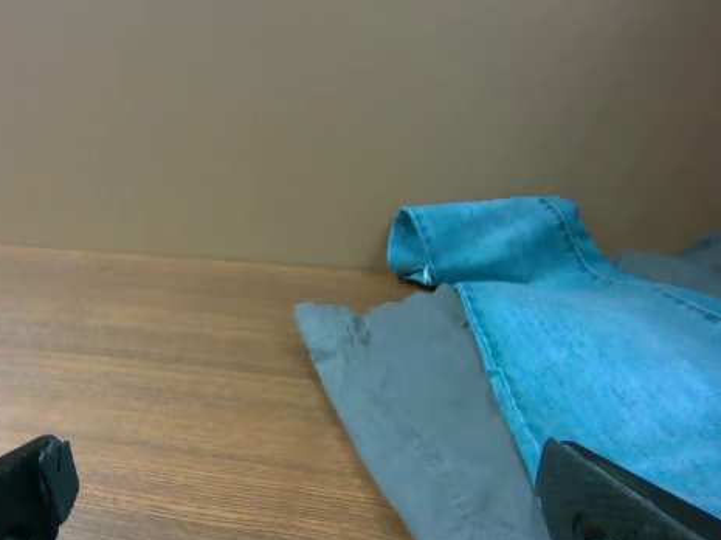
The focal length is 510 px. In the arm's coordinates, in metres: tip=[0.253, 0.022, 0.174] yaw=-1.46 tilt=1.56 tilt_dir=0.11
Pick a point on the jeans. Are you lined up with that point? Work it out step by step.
Jeans: at (638, 357)
Spot straight below the gripper: below the image
Offset right in the image ≈ 0.250 m
Offset up in the image ≈ 0.245 m
Image right, in the arm's axes = (cos(yaw), sin(yaw)) = (cos(-1.46), sin(-1.46)) = (0.111, -0.994)
Image up, in the arm's axes = (-sin(yaw), cos(yaw)) = (0.994, 0.111)
Move = offset right · image right + offset up · image up = 0.250 · (0.111, -0.994) + 0.245 · (0.994, 0.111) = (0.271, -0.221) m
New position = tip + move = (0.253, 0.022) + (0.271, -0.221) = (0.524, -0.199) m
Distance to move = √(0.271² + (-0.221)²) = 0.350 m
Lined up (within 0.02 m)? 0.350 ≥ 0.02, so no
